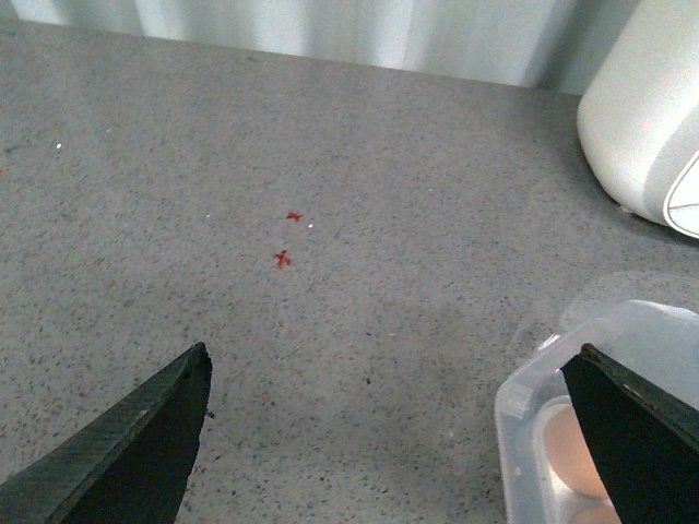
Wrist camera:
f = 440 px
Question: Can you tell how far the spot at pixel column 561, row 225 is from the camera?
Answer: 38.6 centimetres

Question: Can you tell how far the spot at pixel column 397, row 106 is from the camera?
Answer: 50.1 centimetres

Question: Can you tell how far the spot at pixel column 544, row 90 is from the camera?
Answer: 56.6 centimetres

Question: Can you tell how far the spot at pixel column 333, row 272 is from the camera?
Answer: 32.6 centimetres

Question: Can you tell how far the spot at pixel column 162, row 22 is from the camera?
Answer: 54.0 centimetres

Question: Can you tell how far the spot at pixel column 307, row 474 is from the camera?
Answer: 23.1 centimetres

